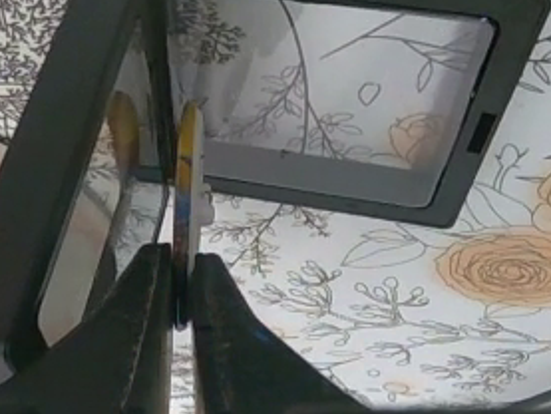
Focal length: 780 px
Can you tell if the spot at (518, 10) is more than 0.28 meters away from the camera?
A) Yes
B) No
B
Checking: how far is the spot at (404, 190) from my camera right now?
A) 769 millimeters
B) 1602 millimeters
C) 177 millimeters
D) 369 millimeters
C
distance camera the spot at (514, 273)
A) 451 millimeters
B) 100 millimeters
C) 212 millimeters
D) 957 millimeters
C
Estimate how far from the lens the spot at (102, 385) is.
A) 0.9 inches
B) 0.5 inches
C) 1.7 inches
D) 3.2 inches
D
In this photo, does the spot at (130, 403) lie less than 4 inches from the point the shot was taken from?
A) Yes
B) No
A
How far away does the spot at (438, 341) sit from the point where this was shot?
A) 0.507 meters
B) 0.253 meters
B
